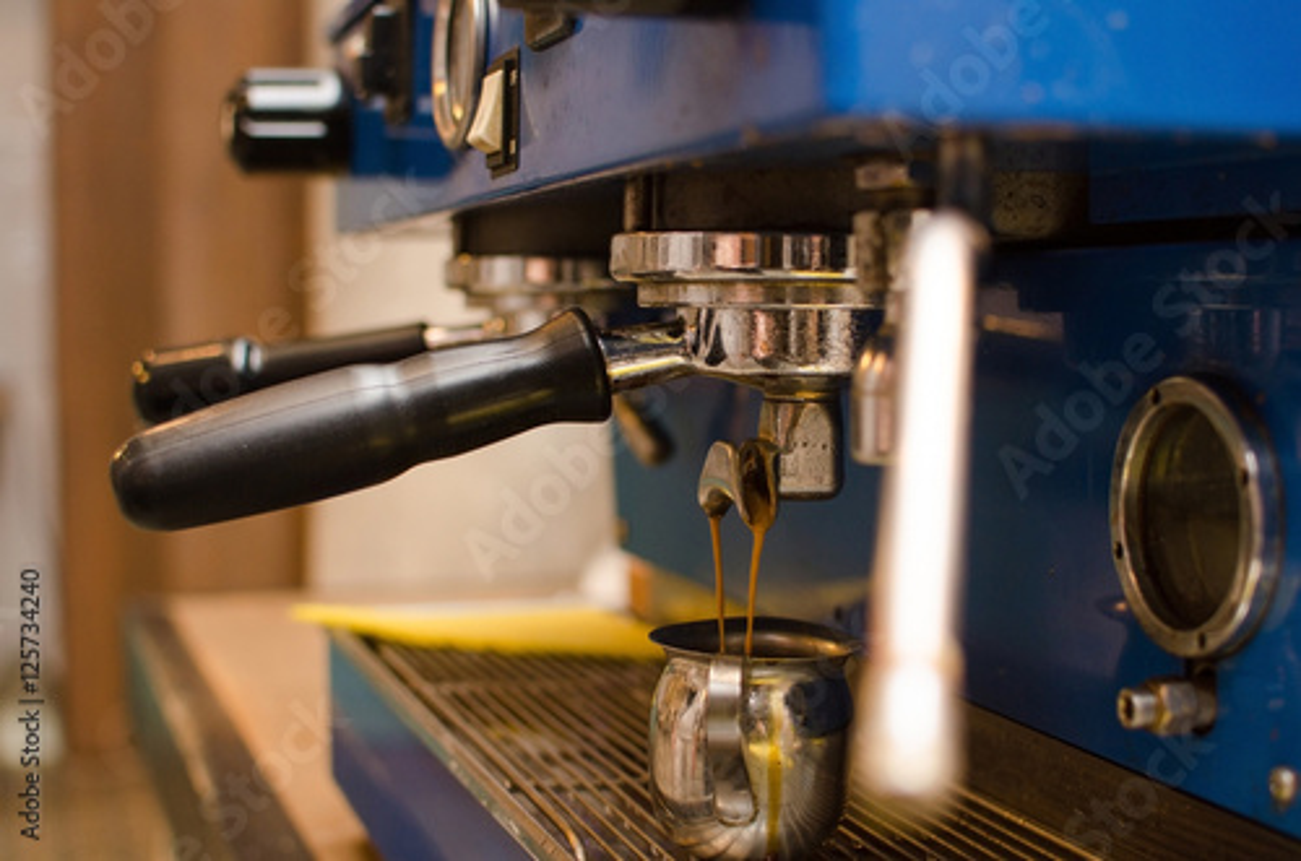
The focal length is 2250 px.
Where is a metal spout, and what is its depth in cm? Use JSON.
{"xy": [925, 524], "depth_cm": 47.9}
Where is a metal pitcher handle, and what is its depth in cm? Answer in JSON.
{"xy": [727, 742], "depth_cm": 62.8}
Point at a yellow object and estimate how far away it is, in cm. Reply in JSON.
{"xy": [493, 628], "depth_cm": 101.3}
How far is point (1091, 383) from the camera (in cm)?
66.2
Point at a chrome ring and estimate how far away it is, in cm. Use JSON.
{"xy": [1200, 529], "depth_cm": 61.6}
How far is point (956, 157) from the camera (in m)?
0.501
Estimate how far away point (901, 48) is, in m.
0.487
